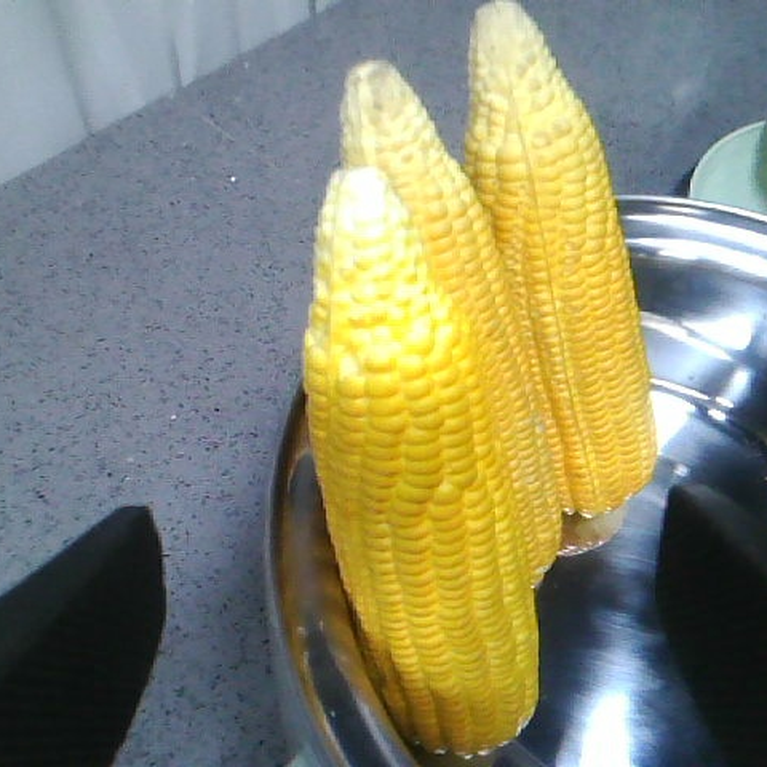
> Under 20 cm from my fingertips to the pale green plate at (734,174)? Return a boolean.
false
